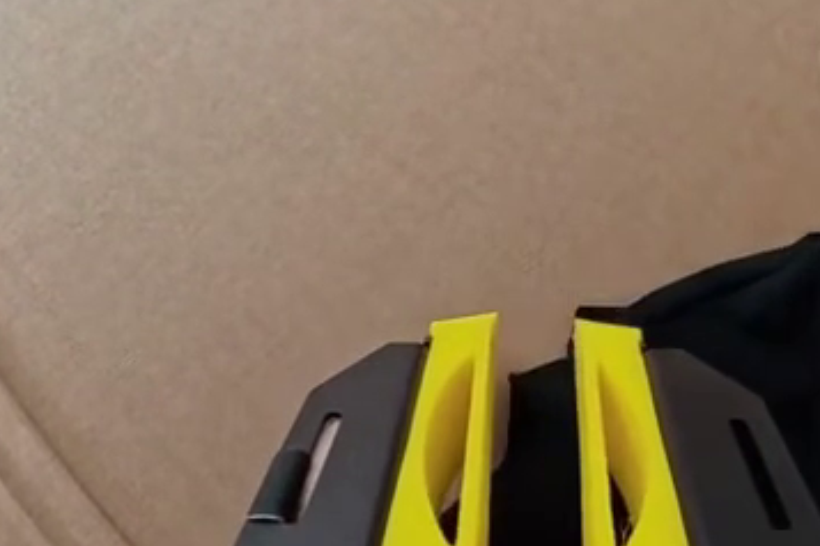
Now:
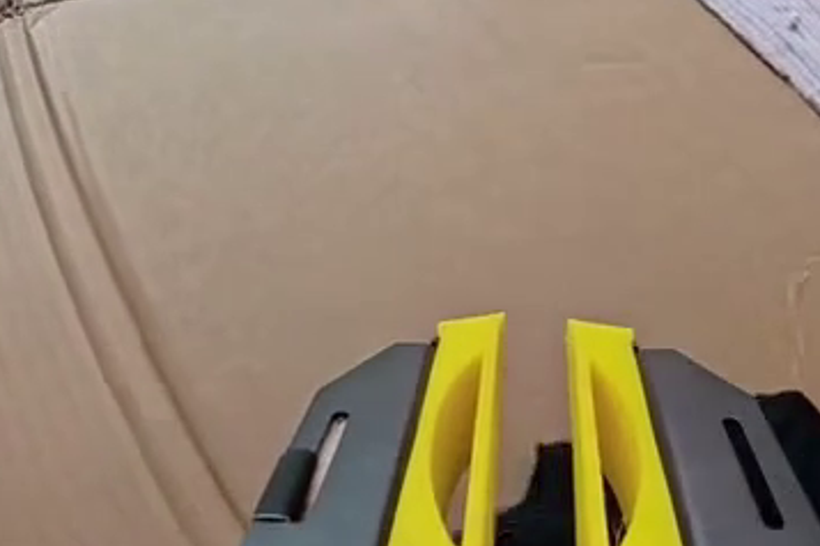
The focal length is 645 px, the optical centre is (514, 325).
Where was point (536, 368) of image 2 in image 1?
[498, 253]
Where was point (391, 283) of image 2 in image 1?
[282, 189]
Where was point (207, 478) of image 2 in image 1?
[104, 523]
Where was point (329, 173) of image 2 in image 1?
[182, 65]
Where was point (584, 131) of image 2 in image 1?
out of view
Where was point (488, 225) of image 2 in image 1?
[404, 71]
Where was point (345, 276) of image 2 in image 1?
[221, 198]
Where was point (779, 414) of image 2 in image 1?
out of view
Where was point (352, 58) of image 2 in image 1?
out of view
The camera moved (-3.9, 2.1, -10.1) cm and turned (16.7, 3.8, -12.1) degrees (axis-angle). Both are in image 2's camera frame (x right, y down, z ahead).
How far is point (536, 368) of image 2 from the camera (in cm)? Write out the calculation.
Match in image 1: (498, 253)
Lens distortion: small
With the camera's turn undone = (498, 253) rotated by (-16.7, -3.8, 12.1) degrees = (450, 435)
Shift in x = 450 - 536 = -86 px
Pixels from centre = 450 - 514 = -64 px
Depth = (focal length * move right - pixels from centre * move ahead) / shift = (645 * (-3.9) - (-64) * (-10.1)) / (-86) = (-2515.5 - 646.4) / (-86) = -3161.9 / (-86) = 36.8 cm
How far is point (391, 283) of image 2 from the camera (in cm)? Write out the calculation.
Match in image 1: (282, 189)
Lens distortion: too large to triangulate
Depth by eye ~ 36.1 cm
